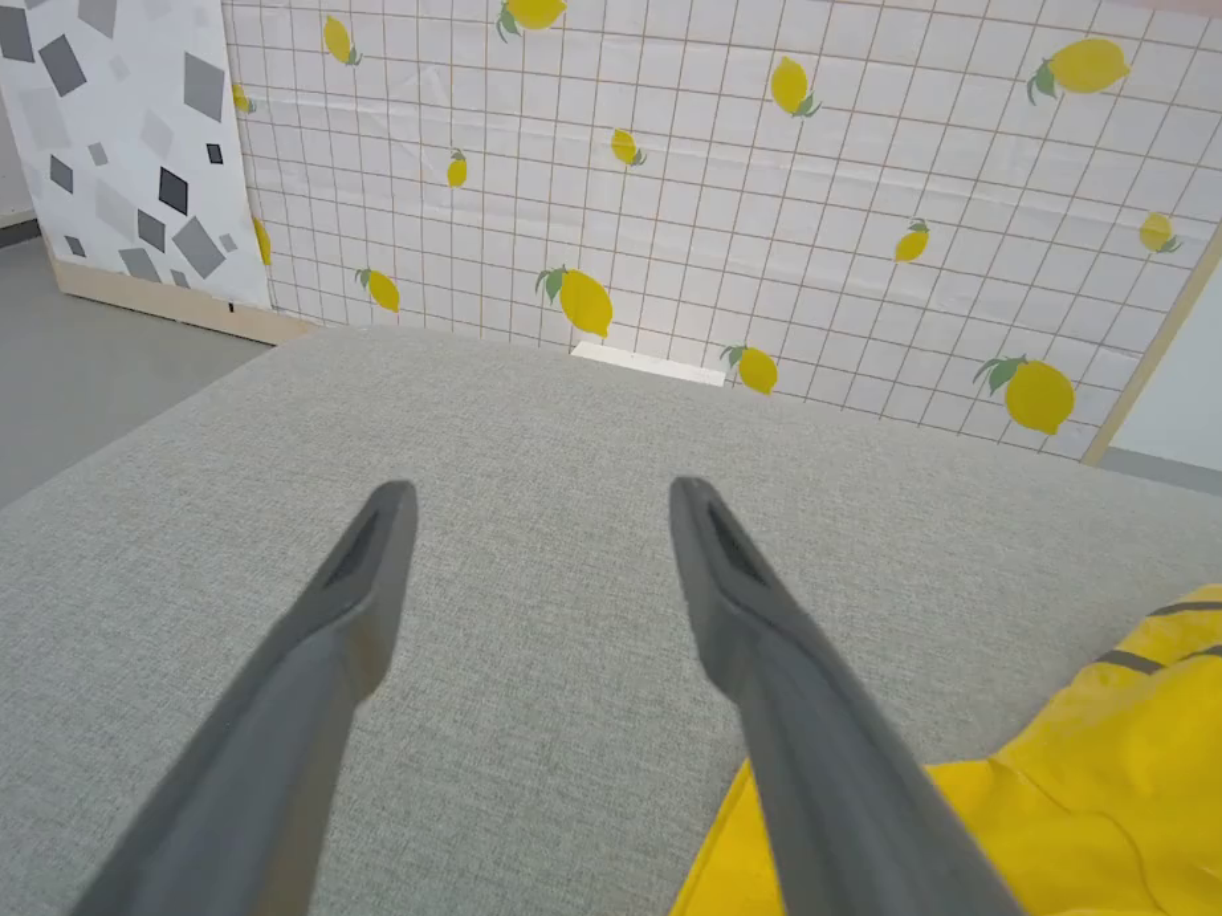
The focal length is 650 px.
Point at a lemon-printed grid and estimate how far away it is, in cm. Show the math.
Pixel: (740, 236)
Opposite edges: (256, 112), (1206, 245)
Size in pixels = √((1206 - 256)² + (245 - 112)²) = 959 px
Physical size ≈ 120.1 cm
Depth = focal length · physical size / size in pixels = 650 · 120.1 / 959 = 81.4 cm
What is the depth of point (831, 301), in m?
0.81
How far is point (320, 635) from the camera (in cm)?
7.7
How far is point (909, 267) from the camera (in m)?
0.76
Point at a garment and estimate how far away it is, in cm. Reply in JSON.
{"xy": [1164, 813], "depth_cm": 15.1}
